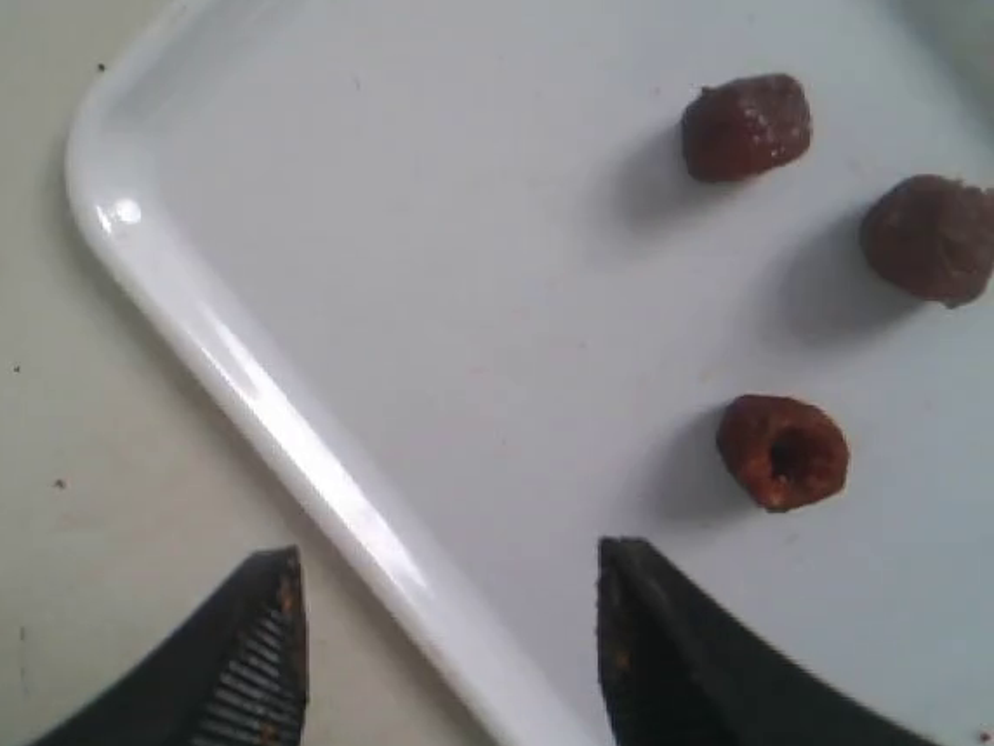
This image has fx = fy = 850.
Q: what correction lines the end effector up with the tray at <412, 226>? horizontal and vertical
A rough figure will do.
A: 1 cm left; 3 cm up
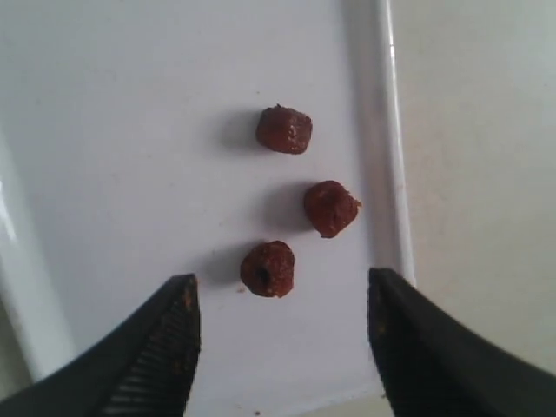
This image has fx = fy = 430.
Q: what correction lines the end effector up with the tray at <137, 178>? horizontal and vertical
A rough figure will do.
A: 7 cm left; 1 cm up
